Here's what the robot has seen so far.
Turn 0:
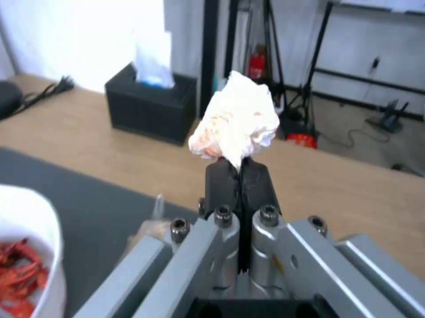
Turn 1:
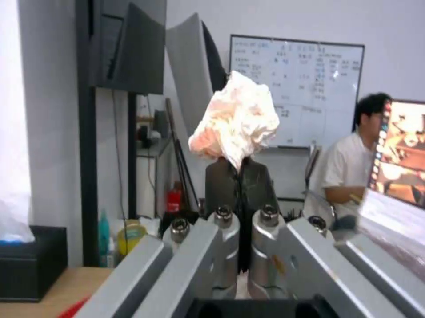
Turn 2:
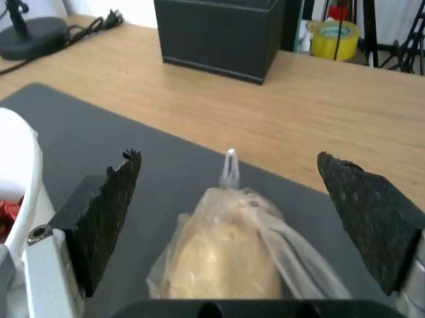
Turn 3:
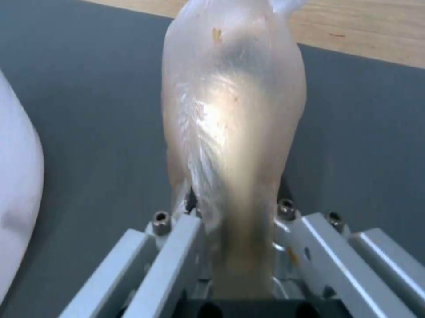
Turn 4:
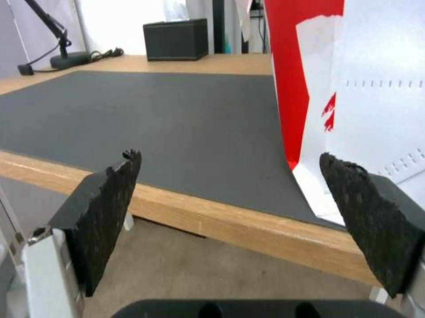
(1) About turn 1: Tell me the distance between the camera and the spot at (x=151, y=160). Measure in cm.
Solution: 173.9
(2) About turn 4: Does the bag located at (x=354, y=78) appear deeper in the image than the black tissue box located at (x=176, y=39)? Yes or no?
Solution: no
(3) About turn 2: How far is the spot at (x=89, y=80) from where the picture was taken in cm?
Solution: 39.3
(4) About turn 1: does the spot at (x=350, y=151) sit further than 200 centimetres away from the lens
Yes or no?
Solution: no
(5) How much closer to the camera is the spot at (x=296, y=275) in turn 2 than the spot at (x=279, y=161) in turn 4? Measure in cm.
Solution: 9.3
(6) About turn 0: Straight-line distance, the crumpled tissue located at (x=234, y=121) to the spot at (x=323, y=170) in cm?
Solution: 47.9
